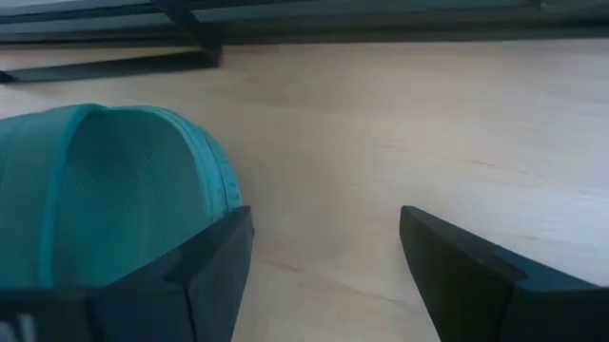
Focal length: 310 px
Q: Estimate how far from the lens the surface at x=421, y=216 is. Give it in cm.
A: approximately 9.3 centimeters
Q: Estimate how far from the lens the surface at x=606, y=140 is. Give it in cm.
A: approximately 9.7 centimeters
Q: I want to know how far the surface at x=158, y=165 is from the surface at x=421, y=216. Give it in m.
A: approximately 0.106 meters
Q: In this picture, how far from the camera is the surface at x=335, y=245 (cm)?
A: approximately 12.1 centimeters
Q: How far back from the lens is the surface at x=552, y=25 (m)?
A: approximately 0.104 meters
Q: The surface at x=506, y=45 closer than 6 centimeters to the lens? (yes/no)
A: no
